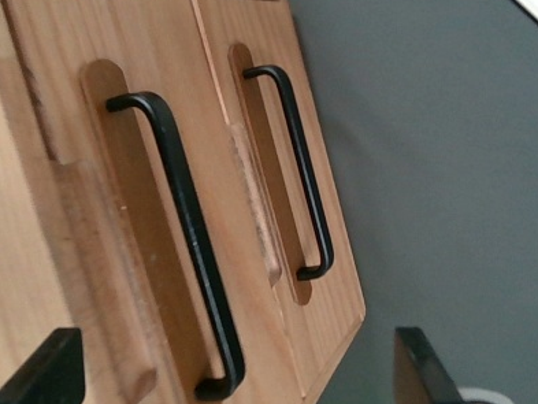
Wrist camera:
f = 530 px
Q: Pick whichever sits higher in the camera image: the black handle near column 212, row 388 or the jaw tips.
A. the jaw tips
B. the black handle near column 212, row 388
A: A
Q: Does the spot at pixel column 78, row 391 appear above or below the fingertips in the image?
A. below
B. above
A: A
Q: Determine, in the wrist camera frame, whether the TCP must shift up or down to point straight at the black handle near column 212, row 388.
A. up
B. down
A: B
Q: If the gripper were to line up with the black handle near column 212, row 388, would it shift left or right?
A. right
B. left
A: B
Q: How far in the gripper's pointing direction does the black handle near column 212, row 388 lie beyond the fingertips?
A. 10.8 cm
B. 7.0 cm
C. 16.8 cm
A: A
